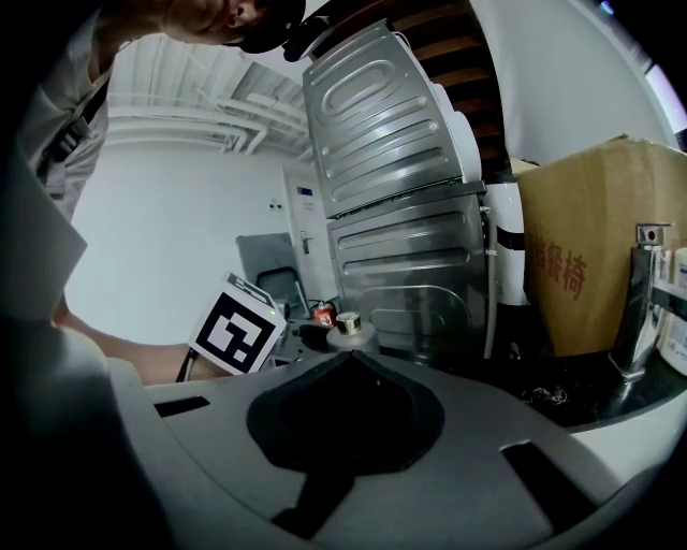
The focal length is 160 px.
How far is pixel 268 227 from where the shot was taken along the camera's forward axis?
5.932ft

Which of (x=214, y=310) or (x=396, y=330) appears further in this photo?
(x=396, y=330)

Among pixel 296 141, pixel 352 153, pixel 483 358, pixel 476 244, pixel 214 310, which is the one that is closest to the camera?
pixel 214 310

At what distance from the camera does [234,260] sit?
1.473 meters

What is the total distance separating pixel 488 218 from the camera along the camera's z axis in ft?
1.172

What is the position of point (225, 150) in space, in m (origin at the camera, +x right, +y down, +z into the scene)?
(-1.413, -1.409, 1.325)

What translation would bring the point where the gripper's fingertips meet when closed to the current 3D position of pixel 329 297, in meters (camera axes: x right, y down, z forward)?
(-0.309, 0.318, 2.424)

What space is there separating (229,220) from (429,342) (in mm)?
1965

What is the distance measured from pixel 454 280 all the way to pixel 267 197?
215.7 cm

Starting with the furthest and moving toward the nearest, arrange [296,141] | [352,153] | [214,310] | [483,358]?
[296,141]
[352,153]
[483,358]
[214,310]

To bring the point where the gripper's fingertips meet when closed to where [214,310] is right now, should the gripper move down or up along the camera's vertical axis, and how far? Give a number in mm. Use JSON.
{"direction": "up", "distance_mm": 24}

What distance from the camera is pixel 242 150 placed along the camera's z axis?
1.473 m

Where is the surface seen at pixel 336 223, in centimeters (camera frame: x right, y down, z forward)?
(-4.5, -17.8, 56.6)

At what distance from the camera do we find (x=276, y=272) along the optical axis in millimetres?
1663

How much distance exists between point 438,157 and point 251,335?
0.515 metres

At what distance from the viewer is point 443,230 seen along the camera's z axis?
1.245ft

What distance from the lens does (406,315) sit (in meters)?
0.491

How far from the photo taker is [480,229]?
0.328 meters

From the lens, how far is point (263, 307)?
0.119 metres

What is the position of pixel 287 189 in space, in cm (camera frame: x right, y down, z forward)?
(-86.0, -116.8, 202.6)

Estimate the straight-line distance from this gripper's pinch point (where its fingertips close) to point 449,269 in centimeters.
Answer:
40.2

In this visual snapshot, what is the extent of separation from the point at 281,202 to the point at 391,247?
2003 mm

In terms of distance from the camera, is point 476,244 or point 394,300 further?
point 394,300

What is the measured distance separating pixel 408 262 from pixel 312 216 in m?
2.226

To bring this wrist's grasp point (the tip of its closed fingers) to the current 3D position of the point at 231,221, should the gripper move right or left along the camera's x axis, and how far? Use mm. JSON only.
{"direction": "left", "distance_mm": 1240}

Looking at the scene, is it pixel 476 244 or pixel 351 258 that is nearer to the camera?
pixel 476 244

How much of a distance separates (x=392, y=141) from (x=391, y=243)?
1.000ft
